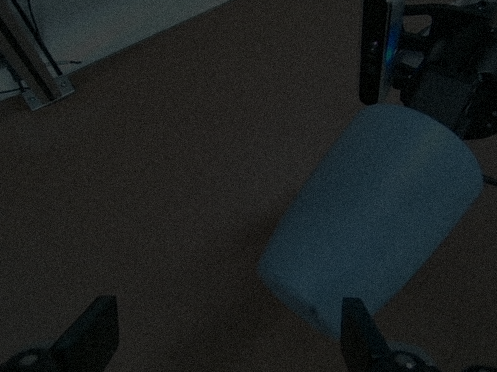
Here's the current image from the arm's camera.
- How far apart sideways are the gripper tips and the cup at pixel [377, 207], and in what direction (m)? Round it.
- right: 0.08 m
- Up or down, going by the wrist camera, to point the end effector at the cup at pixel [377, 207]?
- up
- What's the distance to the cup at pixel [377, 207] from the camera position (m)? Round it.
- about 0.20 m
